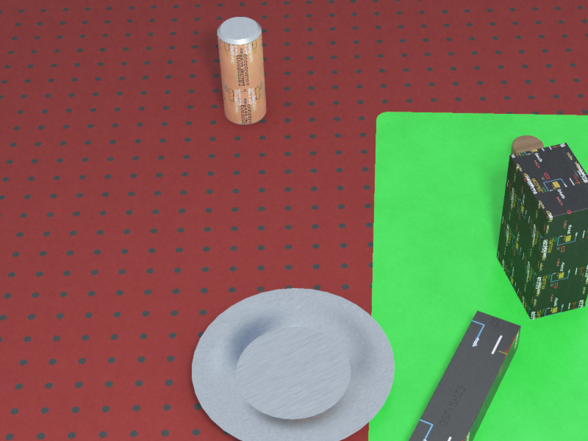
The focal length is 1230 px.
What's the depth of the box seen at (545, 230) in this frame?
1.21 meters
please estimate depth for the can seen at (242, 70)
1.48 meters
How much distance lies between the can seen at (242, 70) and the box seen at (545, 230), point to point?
0.45 meters
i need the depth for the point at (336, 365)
1.27 meters
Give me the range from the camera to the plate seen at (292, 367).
1.27 meters
